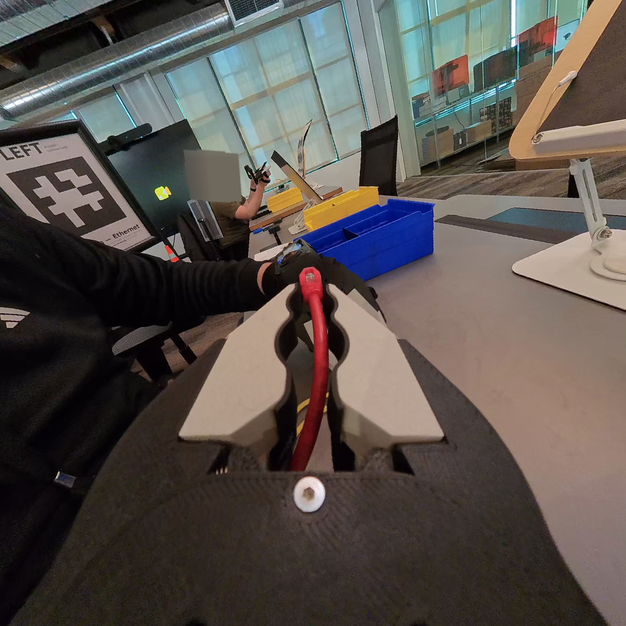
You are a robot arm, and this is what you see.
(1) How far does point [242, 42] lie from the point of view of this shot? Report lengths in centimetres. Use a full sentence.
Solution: In camera coordinates, point [242, 42] has a depth of 404.3 cm.
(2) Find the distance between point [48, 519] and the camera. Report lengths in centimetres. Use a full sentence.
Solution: The distance from the camera to point [48, 519] is 21.3 cm.
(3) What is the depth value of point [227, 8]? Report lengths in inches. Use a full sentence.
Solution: The distance between the lens and point [227, 8] is 126.7 in.
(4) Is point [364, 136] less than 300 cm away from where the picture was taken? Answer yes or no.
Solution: yes
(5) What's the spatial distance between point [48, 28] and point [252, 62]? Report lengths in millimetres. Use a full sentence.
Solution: Measured point to point, point [48, 28] and point [252, 62] are 2494 mm apart.
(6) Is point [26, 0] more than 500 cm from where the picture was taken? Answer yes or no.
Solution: no
